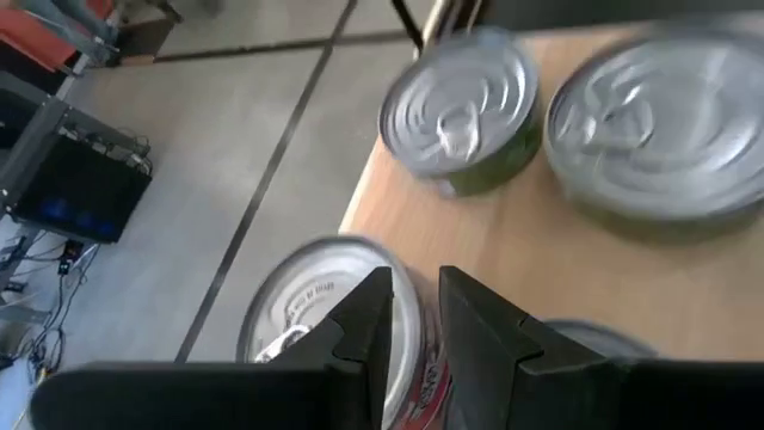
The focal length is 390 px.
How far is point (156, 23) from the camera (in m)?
3.387
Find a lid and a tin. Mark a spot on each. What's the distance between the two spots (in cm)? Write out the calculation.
Lid: at (457, 105), depth ~ 19.7 cm
Tin: at (314, 278), depth ~ 15.9 cm
Difference across the image ~ 10.5 cm
Depth difference = 19.7 - 15.9 = 3.8 cm
Distance = sqrt(difference across the image**2 + depth difference**2) = sqrt(10.5**2 + 3.8**2) = 11.2 cm
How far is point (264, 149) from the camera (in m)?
1.907
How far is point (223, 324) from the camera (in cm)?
158.4
